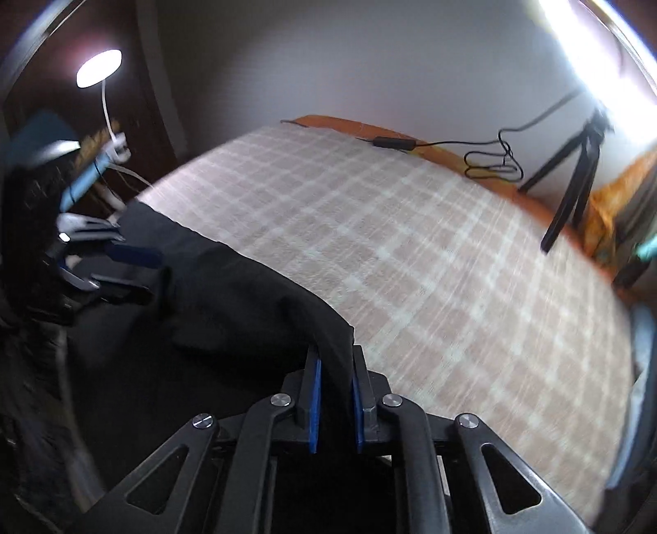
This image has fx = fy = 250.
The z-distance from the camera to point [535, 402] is 127 mm.
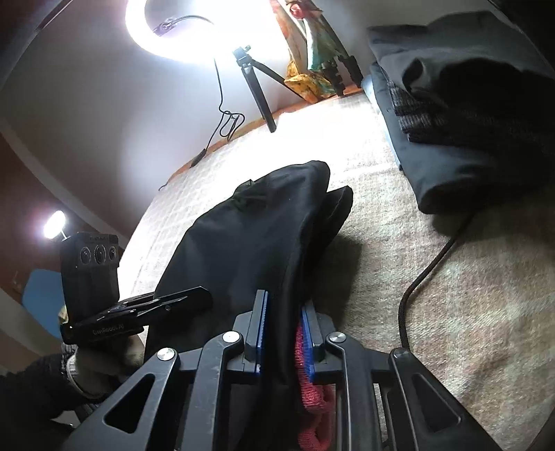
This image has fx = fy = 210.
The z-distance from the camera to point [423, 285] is 110 mm.
